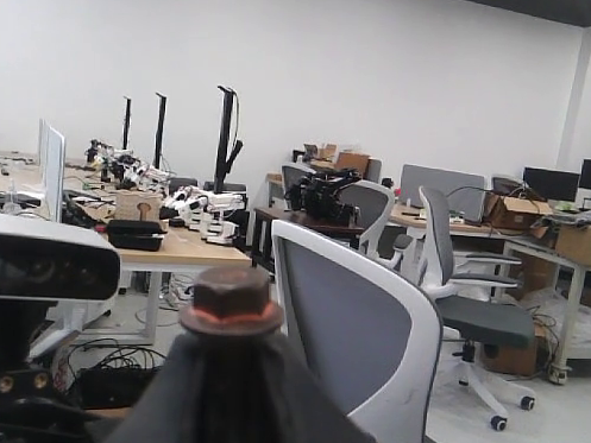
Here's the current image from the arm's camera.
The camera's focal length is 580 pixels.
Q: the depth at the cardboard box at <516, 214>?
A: about 3528 mm
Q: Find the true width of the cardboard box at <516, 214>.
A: about 197 mm
